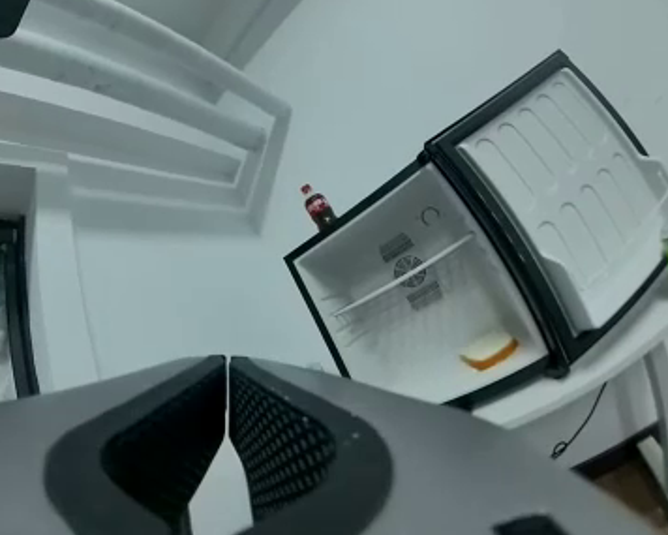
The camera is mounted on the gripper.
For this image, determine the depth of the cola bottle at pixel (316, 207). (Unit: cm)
About 75.0 cm from the camera.
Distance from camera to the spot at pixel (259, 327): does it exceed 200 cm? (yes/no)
No.
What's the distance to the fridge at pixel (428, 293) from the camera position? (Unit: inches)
Looks like 30.7 in.
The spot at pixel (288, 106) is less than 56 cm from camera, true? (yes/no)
No.
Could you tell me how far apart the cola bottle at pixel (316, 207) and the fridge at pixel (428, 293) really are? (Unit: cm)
It's about 37.0 cm.
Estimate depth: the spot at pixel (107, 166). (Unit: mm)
I'd say 823 mm.
